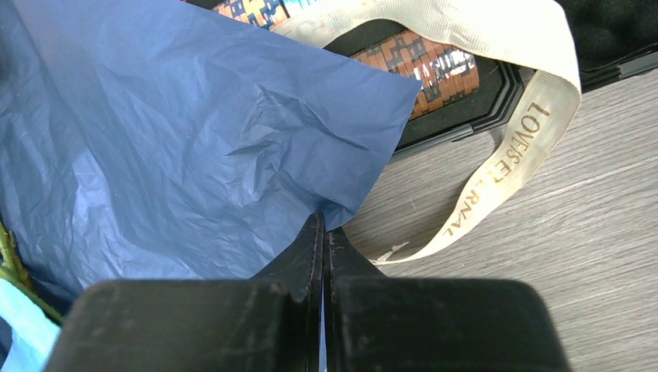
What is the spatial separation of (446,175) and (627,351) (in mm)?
154

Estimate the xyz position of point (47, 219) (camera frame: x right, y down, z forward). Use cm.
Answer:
(-23.2, 2.7, 27.2)

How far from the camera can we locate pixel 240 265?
8.09 inches

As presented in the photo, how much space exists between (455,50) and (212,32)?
0.357 feet

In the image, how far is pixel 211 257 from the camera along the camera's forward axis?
0.698 feet

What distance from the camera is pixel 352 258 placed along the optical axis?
96 millimetres

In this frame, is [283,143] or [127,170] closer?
[283,143]

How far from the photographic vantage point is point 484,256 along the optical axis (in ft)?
0.70

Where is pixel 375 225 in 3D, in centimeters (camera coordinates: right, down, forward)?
(3.0, 2.6, 22.7)

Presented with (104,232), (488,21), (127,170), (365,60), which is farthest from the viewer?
(104,232)

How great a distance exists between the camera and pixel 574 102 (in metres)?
0.13

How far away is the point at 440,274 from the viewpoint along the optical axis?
0.22m

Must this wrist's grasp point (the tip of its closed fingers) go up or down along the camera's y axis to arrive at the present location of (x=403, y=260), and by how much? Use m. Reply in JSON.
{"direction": "down", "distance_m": 0.030}

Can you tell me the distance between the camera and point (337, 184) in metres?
0.14

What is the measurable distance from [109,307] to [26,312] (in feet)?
0.99

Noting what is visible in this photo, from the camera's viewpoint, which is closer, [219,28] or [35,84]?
[219,28]

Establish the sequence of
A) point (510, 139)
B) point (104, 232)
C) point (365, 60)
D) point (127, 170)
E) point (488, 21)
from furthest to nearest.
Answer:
point (104, 232) → point (127, 170) → point (510, 139) → point (365, 60) → point (488, 21)

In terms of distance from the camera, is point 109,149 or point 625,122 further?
point 109,149

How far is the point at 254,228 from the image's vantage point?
0.618ft

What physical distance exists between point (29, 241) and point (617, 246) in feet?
1.43

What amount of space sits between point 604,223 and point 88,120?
330 millimetres

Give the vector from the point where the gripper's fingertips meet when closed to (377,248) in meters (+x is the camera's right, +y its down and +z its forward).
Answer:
(0.035, 0.025, 0.080)

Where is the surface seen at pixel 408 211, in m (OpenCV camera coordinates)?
(0.051, 0.016, 0.221)

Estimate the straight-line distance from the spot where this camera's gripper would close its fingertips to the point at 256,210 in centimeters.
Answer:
4.9

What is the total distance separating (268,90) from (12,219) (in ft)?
0.96

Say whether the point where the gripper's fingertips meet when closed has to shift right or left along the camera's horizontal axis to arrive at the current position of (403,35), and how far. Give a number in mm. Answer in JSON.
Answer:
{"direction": "right", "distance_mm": 35}

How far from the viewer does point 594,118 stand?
0.19 m
